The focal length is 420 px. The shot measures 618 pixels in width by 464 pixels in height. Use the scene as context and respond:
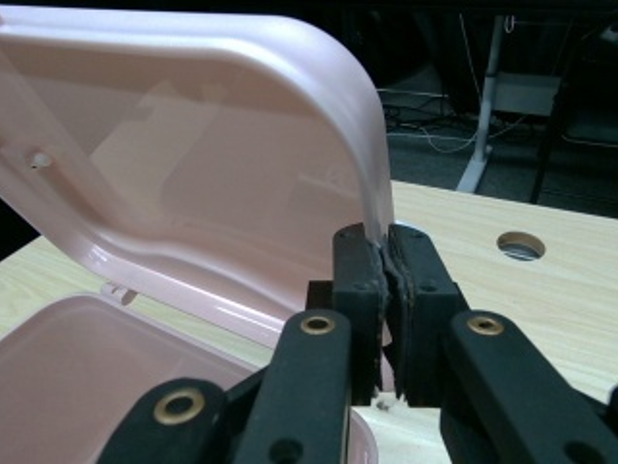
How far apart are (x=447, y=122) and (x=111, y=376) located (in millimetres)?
2124

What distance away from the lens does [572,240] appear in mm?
436

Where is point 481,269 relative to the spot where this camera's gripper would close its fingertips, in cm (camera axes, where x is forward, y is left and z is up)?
(30.5, -15.9, -3.2)

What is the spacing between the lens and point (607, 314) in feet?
1.168

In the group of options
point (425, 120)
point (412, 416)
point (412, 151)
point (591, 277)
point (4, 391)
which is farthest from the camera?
point (425, 120)

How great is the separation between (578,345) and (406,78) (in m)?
2.092

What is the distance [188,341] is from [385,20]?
2122 millimetres

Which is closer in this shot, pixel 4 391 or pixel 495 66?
pixel 4 391

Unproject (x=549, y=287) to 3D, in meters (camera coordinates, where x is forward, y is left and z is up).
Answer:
(0.388, -0.233, -0.053)

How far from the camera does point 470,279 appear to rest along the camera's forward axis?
16.08 inches

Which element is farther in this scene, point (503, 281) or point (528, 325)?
point (503, 281)

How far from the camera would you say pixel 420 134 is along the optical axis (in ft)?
6.741

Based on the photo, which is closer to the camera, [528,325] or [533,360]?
[533,360]

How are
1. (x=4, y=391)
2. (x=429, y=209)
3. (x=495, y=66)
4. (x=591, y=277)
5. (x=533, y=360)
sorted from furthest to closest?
1. (x=495, y=66)
2. (x=429, y=209)
3. (x=591, y=277)
4. (x=4, y=391)
5. (x=533, y=360)

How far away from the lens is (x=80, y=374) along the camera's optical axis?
0.919 feet

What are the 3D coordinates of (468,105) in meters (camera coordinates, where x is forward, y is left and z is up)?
(2.034, -0.796, 0.632)

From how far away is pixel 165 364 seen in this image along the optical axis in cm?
25.8

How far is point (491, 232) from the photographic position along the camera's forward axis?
460 mm

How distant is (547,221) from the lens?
0.466m

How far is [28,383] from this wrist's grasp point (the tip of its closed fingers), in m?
0.247

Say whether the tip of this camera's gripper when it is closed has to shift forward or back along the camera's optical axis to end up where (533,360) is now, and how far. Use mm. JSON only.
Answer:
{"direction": "back", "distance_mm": 52}

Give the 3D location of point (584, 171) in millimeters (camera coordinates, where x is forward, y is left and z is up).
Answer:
(1680, -1163, 258)

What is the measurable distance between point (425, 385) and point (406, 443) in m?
0.251

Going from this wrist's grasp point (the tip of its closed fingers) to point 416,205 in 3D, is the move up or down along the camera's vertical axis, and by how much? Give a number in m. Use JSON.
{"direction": "up", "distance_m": 0.039}

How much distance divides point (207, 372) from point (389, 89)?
2290 millimetres

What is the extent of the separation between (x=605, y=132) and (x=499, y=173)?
2.123 feet

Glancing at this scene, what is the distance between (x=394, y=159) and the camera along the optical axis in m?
1.886
